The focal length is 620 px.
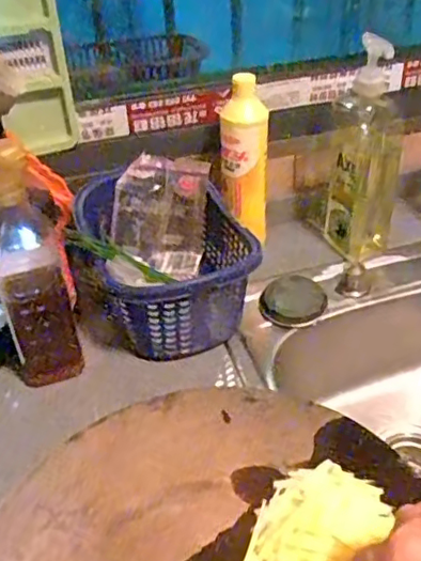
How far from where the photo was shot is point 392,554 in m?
0.34

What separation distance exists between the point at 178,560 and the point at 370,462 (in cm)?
17.9

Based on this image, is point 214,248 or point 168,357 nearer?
point 168,357

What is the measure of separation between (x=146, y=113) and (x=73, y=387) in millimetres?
345

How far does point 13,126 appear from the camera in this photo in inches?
28.06

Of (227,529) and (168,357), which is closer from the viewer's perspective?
(227,529)

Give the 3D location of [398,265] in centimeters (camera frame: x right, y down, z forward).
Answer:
(25.7, -2.1, 82.9)

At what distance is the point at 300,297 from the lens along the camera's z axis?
2.544 feet

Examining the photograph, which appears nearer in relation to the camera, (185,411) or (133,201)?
(185,411)

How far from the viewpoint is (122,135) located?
78.2cm

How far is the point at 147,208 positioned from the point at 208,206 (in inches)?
3.08

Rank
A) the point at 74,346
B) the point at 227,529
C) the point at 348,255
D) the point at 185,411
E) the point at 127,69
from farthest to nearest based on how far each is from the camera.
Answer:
the point at 348,255 > the point at 127,69 > the point at 74,346 > the point at 185,411 > the point at 227,529

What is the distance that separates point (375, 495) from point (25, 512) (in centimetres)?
28.6

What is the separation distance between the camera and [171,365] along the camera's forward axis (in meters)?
0.72

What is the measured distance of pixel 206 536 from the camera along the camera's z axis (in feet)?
1.64

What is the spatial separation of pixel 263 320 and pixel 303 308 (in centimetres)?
5.4

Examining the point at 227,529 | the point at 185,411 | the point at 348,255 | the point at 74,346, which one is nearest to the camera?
the point at 227,529

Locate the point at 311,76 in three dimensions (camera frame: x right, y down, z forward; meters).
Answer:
(0.137, -0.279, 0.818)

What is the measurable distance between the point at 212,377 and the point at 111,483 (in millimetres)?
209

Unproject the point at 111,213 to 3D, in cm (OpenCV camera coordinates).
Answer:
(-12.6, -8.7, 79.6)

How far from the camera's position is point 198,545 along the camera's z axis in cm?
49.3

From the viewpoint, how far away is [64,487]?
542mm

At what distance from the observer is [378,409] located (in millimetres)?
815
